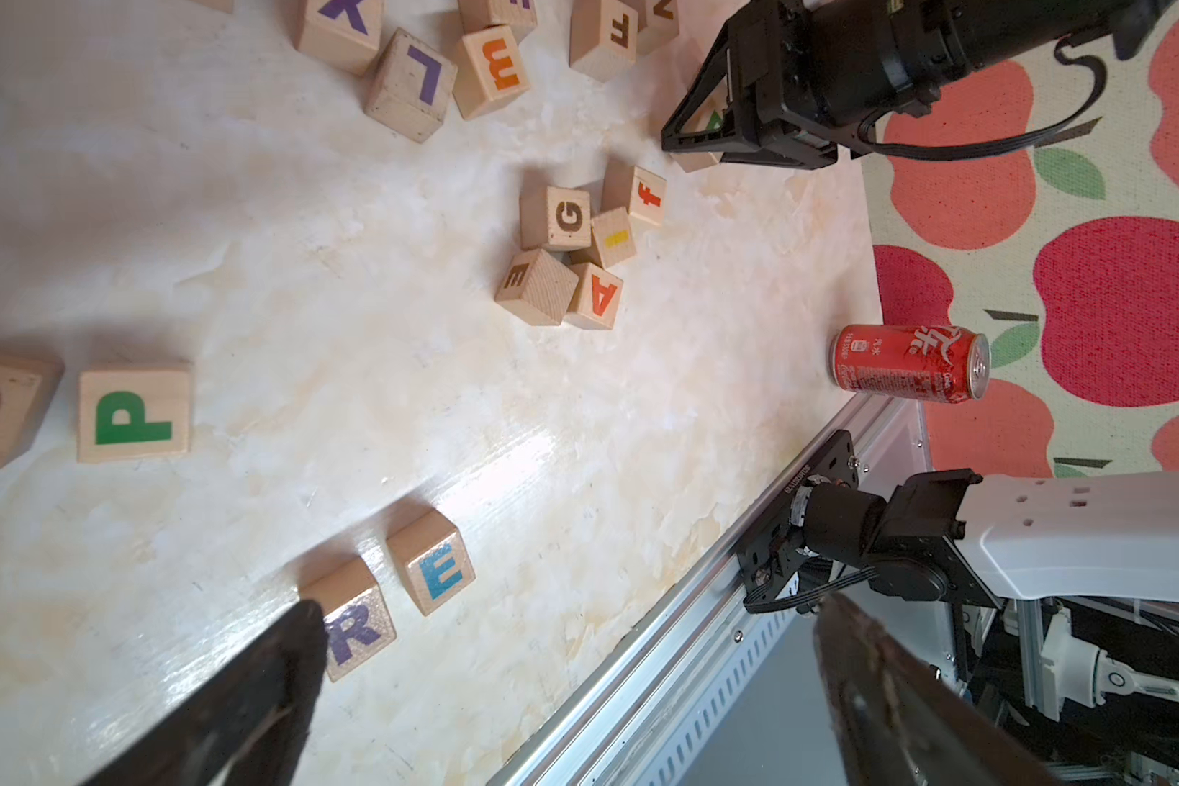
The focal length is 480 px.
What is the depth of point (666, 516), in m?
0.36
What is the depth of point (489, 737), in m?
0.28
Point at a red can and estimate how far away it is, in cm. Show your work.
Pixel: (905, 361)
Edge pixels: (908, 397), (911, 326)
Apparent span = √((911 - 908)² + (397 - 326)²) = 71 px
True span ≈ 6.1 cm
Depth = focal length × true span / apparent span = 480 × 6.1 / 71 = 41.2 cm
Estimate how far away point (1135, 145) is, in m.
0.42
